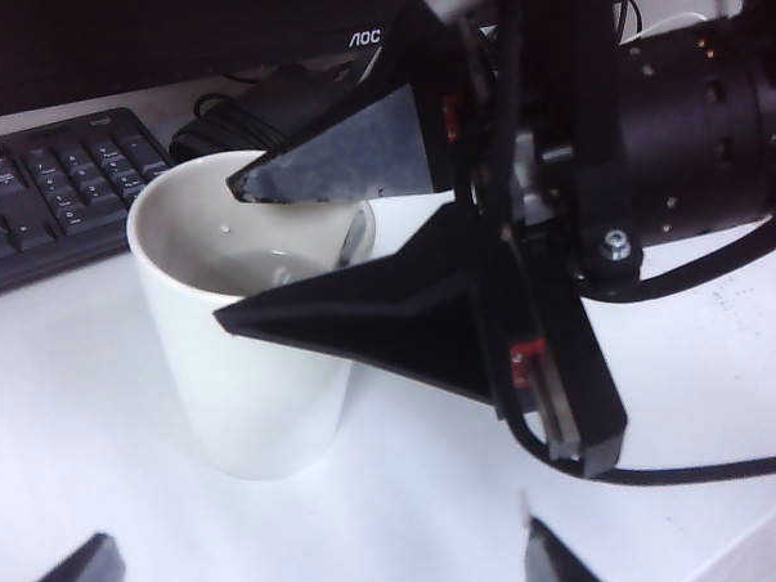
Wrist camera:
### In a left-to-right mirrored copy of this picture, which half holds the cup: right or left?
Right

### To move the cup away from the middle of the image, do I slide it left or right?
Left

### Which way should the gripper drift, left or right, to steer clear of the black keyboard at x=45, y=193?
Right

